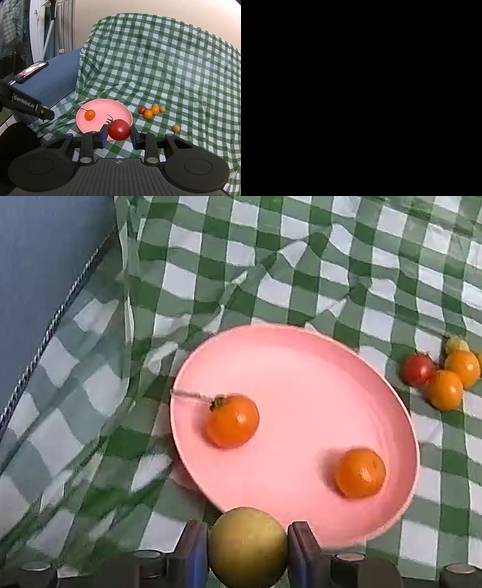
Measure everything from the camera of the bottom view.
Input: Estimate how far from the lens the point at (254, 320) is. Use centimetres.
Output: 47
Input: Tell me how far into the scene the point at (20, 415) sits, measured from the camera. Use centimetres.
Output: 31
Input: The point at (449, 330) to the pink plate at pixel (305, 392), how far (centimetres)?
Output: 22
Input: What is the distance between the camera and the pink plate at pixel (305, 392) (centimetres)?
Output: 42
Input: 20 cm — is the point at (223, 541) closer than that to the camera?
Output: Yes.
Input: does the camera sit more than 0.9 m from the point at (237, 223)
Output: No.
